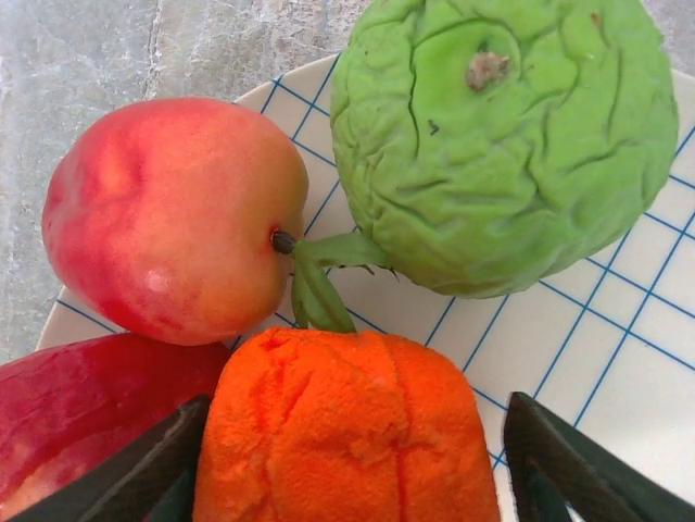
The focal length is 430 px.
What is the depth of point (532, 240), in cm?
6.8
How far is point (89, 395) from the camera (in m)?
0.092
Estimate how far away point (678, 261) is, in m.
0.116
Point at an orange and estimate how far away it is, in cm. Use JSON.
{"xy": [342, 418], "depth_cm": 6.4}
